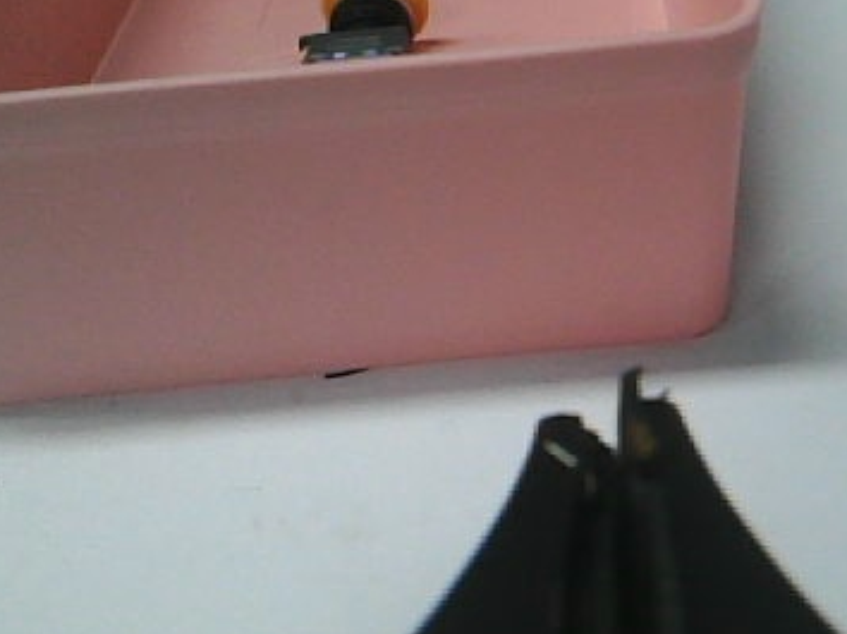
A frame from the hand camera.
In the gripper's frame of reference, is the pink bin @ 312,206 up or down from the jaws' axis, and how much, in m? 0.032 m down
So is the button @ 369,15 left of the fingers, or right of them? left
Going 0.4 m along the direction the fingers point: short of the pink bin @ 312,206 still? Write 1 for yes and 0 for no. 0
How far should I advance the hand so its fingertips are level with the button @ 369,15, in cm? about 30.1 cm
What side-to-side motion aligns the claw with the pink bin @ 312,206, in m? 0.069 m left
